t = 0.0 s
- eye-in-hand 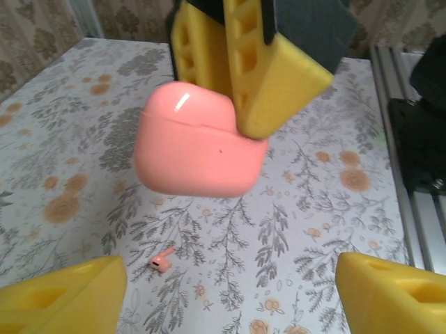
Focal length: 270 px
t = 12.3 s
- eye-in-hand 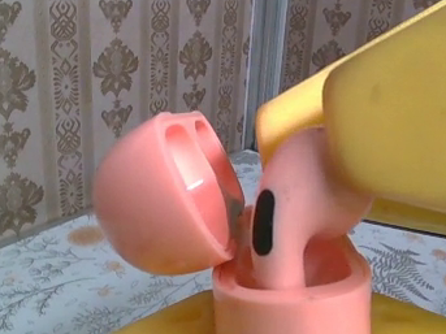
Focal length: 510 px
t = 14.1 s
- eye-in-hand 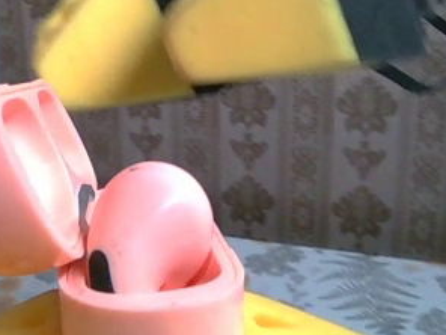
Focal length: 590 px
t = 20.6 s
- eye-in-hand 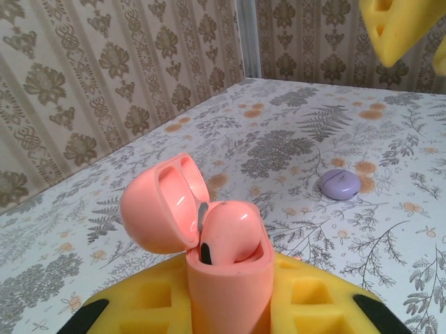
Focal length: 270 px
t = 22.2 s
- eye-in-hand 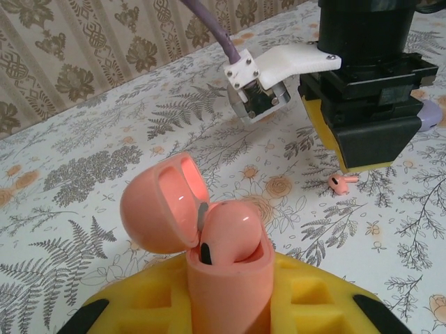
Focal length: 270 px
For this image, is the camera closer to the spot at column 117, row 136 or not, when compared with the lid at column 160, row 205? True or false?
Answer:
False
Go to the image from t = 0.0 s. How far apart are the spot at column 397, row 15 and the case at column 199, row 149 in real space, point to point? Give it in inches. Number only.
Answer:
26.1
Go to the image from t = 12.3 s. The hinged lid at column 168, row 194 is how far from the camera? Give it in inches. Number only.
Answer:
2.4
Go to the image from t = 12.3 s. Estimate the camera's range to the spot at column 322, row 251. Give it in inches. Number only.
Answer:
2.8
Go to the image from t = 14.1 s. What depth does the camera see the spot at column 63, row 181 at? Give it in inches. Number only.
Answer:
3.0
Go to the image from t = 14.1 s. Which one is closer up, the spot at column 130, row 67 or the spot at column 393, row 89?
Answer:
spot at column 130, row 67
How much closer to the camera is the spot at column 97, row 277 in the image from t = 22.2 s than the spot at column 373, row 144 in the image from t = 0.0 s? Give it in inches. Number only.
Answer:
6.6
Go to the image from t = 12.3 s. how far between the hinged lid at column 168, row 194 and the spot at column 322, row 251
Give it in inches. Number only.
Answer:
1.0
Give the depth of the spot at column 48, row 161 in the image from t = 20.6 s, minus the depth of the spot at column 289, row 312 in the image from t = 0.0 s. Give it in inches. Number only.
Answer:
9.7
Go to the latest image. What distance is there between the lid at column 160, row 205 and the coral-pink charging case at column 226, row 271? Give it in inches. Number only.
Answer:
0.8
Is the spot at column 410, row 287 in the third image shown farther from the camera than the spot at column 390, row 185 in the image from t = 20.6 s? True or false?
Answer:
True
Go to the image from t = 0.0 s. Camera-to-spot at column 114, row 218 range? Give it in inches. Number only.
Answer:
13.7
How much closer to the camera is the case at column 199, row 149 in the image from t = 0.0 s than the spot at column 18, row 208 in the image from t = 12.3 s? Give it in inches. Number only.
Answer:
19.7
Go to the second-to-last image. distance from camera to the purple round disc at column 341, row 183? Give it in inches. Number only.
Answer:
13.7
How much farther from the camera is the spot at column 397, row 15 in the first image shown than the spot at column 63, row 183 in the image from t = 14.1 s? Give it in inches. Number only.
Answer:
19.0
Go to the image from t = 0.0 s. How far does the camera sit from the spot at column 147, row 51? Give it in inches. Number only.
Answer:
25.4
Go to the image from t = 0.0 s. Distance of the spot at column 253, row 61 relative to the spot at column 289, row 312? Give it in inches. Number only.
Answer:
10.1
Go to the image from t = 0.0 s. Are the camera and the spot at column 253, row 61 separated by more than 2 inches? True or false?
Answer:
True
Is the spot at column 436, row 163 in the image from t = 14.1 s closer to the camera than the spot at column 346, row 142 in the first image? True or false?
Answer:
False
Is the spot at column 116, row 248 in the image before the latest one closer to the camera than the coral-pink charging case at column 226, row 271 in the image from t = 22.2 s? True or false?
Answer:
False
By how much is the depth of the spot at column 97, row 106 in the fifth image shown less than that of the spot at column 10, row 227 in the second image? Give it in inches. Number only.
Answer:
4.8
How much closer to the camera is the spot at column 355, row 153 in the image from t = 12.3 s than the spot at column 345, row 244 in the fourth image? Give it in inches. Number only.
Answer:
9.4
